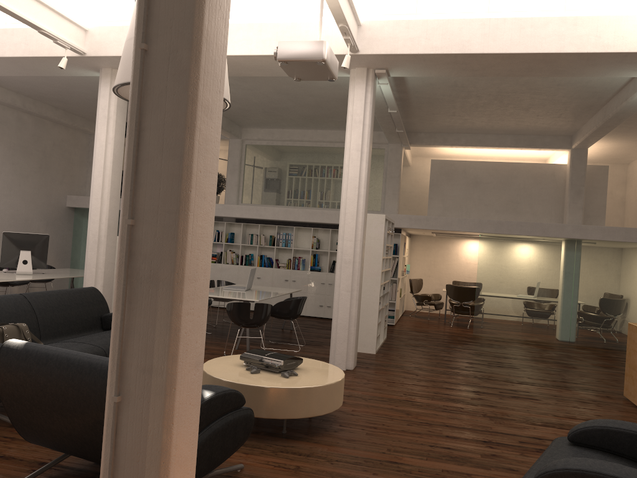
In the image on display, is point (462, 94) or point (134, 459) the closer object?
point (134, 459)

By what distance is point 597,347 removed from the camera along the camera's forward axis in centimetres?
1362

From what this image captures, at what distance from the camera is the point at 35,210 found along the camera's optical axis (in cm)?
1546

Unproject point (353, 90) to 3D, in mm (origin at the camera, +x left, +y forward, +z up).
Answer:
(-577, 9217, 2479)

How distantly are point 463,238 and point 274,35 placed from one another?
39.0 ft

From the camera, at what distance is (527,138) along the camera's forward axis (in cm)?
1461

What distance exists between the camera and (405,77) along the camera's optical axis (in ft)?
34.5

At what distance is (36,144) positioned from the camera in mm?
15308

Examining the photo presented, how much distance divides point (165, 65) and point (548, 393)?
7796mm

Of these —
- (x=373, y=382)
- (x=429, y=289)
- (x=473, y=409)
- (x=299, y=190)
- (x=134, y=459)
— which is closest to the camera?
(x=134, y=459)

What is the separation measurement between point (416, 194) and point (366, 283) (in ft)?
29.7

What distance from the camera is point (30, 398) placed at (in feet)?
13.0

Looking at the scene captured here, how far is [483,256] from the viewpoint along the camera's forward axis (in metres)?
14.3

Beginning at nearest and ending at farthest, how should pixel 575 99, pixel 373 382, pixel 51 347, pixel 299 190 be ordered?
pixel 51 347, pixel 373 382, pixel 575 99, pixel 299 190

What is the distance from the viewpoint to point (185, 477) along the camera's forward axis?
312cm

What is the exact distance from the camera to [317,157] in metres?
16.0

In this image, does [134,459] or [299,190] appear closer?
[134,459]

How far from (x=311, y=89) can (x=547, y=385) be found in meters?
7.36

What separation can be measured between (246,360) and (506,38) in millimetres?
5803

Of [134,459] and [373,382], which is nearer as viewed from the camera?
[134,459]

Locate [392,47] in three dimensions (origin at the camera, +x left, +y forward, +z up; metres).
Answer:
(-1.11, 8.34, 2.89)

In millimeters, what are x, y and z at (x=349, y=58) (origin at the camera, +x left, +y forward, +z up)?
(-445, 7977, 2613)

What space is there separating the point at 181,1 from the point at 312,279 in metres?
12.6
